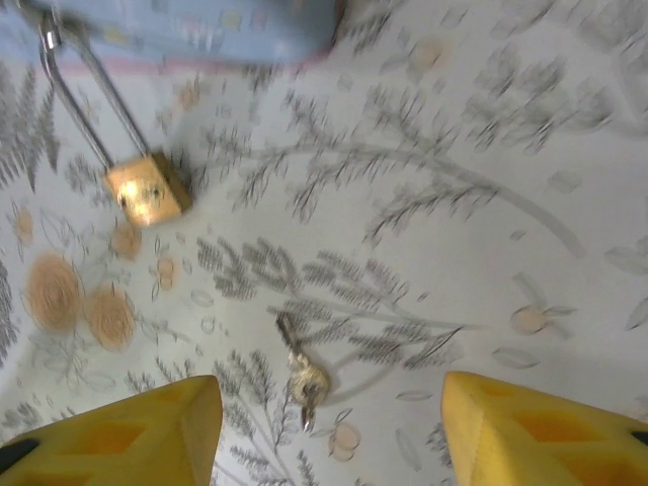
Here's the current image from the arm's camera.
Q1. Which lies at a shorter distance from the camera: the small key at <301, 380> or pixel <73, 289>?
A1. The small key at <301, 380>

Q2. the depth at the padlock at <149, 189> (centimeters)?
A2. 15.0 centimeters

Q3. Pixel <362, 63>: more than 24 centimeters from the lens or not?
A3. No

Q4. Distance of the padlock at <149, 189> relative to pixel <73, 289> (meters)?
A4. 0.083 meters

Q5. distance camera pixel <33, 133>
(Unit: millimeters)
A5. 202 millimeters

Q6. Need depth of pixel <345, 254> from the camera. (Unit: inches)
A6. 5.5 inches

